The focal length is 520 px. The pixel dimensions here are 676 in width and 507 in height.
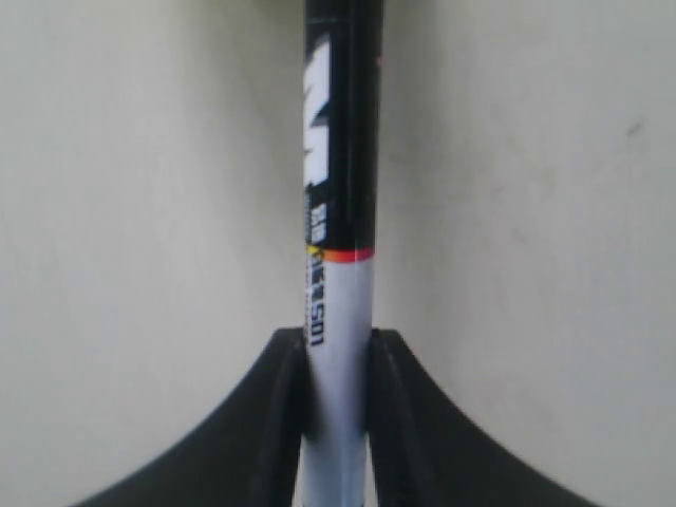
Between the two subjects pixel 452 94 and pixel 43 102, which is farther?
pixel 43 102

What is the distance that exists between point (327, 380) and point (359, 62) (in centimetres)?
5.8

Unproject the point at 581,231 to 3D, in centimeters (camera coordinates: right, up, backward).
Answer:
(5.5, 0.0, -11.7)

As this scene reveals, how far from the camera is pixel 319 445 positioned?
0.102 meters

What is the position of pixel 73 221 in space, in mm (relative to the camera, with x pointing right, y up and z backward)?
(-105, 4, -209)

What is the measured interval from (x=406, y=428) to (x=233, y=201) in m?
0.104

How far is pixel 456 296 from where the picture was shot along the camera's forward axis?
0.137m

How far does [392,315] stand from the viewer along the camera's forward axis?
14.9 centimetres

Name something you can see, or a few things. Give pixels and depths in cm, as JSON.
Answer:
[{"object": "marker", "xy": [338, 211], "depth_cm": 9.0}]

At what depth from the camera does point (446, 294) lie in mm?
138

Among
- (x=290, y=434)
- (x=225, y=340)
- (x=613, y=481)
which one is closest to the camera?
(x=290, y=434)

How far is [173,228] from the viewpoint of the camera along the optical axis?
182mm

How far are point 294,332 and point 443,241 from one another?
46 mm

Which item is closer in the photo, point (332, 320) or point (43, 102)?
point (332, 320)

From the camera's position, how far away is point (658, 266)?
11.2 cm

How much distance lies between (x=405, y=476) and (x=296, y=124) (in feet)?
0.325

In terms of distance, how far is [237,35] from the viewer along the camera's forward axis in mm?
144

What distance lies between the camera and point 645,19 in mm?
99
